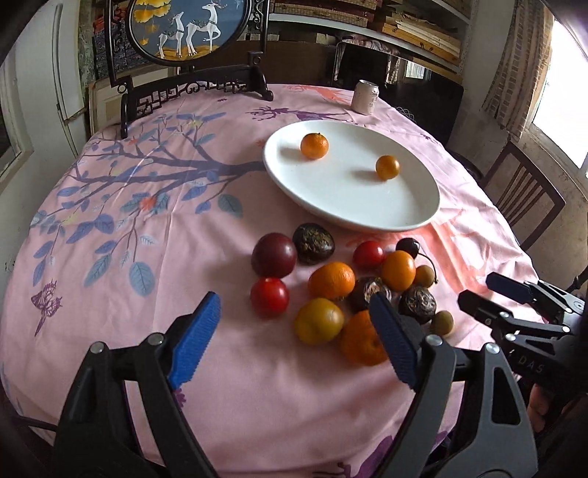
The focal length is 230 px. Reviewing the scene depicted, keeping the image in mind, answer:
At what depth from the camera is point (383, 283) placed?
192 millimetres

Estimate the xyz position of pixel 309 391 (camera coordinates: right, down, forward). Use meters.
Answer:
(0.012, 0.118, 0.138)

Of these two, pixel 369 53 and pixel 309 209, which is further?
pixel 369 53

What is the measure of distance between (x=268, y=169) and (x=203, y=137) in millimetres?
192

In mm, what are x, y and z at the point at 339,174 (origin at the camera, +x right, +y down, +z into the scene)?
(64, -82, 307)

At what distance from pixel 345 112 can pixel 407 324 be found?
0.549m

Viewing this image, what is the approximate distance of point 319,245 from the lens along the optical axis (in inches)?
8.15

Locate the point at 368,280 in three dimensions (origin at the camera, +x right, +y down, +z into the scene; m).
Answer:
(0.066, 0.041, 0.189)

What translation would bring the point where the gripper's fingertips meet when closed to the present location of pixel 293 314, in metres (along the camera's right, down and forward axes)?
(0.000, 0.033, 0.051)

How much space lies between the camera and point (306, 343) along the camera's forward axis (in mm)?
165

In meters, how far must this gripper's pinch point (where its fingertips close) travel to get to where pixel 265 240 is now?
0.065

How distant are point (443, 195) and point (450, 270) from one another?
6.29 inches

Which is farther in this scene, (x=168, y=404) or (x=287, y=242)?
(x=287, y=242)

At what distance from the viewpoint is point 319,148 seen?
0.304 meters

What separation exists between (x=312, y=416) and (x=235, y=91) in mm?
677

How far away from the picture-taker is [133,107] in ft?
1.225

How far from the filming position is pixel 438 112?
1137 mm

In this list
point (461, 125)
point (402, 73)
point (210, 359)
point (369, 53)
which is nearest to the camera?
point (210, 359)

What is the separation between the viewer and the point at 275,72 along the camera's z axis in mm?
997

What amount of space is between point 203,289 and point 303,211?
13.8 centimetres

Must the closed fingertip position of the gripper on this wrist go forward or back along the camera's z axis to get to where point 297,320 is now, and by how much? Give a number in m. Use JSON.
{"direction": "forward", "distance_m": 0.030}

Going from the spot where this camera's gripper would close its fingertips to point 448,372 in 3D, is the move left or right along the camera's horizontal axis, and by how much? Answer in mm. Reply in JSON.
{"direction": "right", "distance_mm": 50}

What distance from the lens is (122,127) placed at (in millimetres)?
347

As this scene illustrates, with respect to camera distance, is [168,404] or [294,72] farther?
[294,72]

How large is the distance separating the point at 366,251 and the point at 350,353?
0.321 ft

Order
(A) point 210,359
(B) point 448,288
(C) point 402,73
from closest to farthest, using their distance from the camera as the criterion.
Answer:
(A) point 210,359, (B) point 448,288, (C) point 402,73

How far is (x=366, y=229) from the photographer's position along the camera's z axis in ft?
0.700
